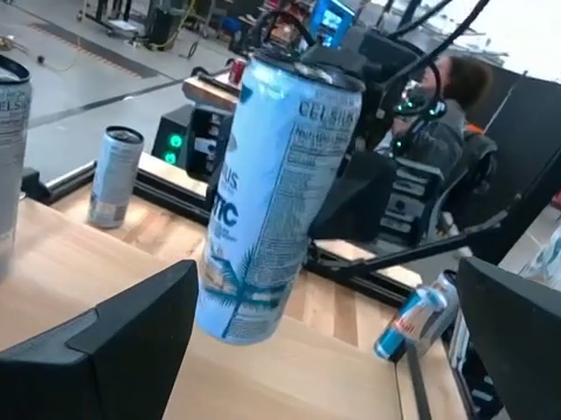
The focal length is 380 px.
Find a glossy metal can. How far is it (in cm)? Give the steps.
Position in the image: (409, 326)
Opposite edges: (397, 314), (424, 335)
Apparent span = sqrt((424 - 397)^2 + (335 - 314)^2) = 34 px
Physical span ≈ 5.1 cm
Distance from the camera = focal length * physical span / apparent span = 380 * 5.1 / 34 = 57.0 cm
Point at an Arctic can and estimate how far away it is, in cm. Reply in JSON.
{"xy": [297, 111], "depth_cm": 16.6}
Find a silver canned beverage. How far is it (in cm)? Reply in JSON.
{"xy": [116, 173], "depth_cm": 56.5}
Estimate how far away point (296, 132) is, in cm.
17.0
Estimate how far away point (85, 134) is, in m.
2.64
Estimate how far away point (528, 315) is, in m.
0.08
